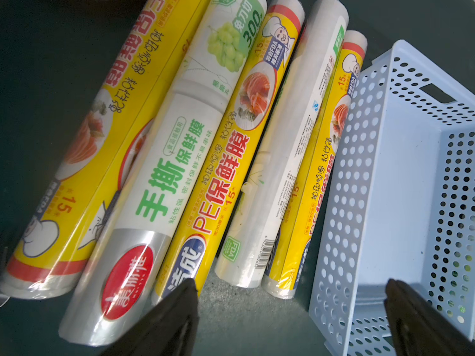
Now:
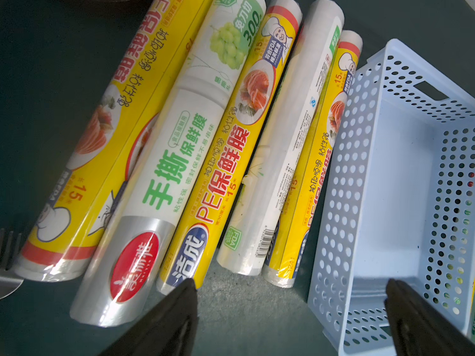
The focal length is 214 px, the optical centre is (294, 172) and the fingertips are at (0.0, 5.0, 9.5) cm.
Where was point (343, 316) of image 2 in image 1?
[346, 329]
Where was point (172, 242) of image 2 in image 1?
[167, 254]
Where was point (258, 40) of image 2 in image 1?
[259, 41]
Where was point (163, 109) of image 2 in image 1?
[158, 115]
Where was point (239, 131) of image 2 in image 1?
[238, 137]
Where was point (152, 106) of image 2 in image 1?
[146, 112]
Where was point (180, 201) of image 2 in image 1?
[176, 211]
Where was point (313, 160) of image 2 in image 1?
[316, 166]
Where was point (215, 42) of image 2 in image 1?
[213, 44]
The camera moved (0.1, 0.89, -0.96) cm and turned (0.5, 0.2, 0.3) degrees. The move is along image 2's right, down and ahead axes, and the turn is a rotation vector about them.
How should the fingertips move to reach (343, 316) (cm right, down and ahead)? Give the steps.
In image 1: (346, 329)
Lens distortion: small
Corrected for the turn = (346, 329) rotated by (-0.5, -0.2, -0.3) degrees = (346, 331)
Shift in y = 331 − 316 = 15 px
Pixels from centre = 331 − 172 = 159 px
Depth = (focal length × move down − pixels from centre × move ahead) / shift = (214 × 0.89 − 159 × (-0.96)) / 15 = (190.46 − (-152.64)) / 15 = 343.1 / 15 = 22.9 cm
Right of the camera ≈ 5.2 cm
Down from the camera ≈ 14.5 cm
Offset = (right, down, depth) − fingertips = (5.2, 14.5, 22.9) − (0.0, 5.0, 9.5) = (5.2, 9.5, 13.4) cm
Between the fingers? no
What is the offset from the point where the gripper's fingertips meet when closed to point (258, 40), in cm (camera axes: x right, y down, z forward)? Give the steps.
In image 1: (259, 41)
Lens distortion: small
Corrected for the turn = (259, 41) rotated by (-0.5, -0.2, -0.3) degrees = (258, 44)
Shift in y = 44 − 40 = 4 px, too small to triangulate
Depth by eye ≈ 22.7 cm
Right of the camera ≈ -3.8 cm
Down from the camera ≈ -13.1 cm
Offset = (right, down, depth) − fingertips = (-3.8, -13.1, 22.7) − (0.0, 5.0, 9.5) = (-3.8, -18.1, 13.2) cm
Between the fingers? no
